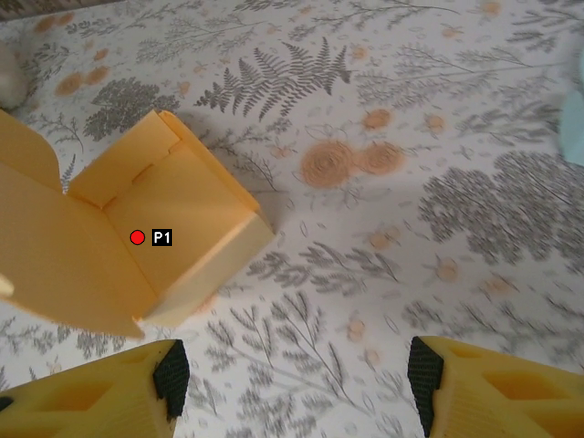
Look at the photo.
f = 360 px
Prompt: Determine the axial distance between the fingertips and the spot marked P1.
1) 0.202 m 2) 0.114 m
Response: 1) 0.202 m

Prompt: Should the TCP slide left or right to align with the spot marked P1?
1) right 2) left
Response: 2) left

